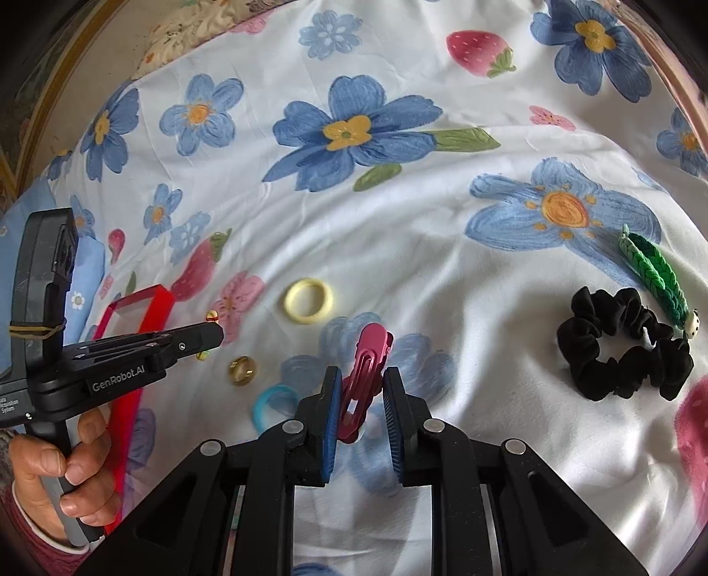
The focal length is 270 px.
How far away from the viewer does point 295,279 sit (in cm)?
21.5

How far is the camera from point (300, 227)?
0.842ft

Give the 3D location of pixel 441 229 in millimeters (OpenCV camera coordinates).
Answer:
(59, -53, 184)

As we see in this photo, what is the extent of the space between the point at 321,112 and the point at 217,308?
355mm

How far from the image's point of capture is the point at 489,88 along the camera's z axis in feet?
0.97

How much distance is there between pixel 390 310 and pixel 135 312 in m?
0.36

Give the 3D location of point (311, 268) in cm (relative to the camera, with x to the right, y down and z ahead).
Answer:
(-3.7, -2.8, 21.4)

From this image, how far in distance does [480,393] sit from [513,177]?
0.655 ft

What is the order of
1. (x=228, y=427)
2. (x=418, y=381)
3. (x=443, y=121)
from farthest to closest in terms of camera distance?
(x=443, y=121), (x=228, y=427), (x=418, y=381)

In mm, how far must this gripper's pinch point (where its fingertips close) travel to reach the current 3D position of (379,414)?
23

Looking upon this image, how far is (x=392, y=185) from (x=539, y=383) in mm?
209

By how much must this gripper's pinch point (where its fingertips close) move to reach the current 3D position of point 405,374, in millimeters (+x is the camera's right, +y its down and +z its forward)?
(24, 1, 11)

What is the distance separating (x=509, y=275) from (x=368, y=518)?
0.487 ft

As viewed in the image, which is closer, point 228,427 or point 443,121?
point 228,427

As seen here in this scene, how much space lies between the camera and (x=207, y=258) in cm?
31.9

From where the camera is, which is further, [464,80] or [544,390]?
[464,80]

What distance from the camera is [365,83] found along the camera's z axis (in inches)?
13.50

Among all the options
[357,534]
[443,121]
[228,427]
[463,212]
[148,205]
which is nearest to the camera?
[357,534]

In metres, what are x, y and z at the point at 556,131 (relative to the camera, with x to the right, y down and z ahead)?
(0.261, -0.227, 0.233)

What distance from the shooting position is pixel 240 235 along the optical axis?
1.009 feet

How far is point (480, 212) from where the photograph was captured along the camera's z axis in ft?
0.61

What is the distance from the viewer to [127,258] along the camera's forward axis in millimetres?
481

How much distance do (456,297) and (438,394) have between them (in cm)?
5.7

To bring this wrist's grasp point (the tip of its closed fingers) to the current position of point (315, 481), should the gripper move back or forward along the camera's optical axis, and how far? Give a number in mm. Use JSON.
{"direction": "back", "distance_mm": 65}

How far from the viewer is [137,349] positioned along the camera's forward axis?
103mm

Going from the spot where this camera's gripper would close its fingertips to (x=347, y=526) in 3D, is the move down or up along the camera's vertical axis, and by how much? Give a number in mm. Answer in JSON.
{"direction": "down", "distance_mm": 70}

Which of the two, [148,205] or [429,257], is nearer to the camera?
[429,257]
